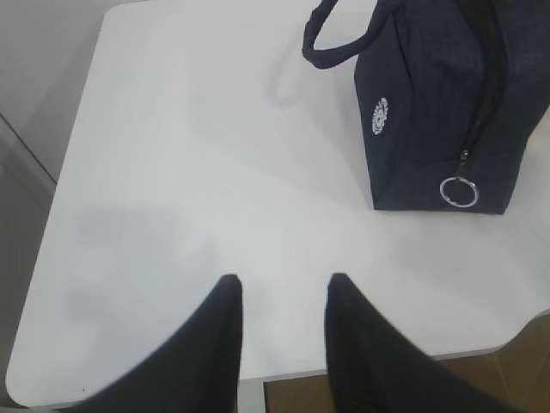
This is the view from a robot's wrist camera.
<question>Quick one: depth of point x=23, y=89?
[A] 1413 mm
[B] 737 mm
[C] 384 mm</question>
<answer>B</answer>
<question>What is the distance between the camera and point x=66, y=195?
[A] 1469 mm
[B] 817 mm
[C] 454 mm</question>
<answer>C</answer>
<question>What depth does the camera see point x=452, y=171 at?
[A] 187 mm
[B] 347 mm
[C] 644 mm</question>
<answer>B</answer>
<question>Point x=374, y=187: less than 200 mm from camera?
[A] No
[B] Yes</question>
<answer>A</answer>
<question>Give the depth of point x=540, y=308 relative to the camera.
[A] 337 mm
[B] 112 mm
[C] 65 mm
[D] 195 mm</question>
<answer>A</answer>
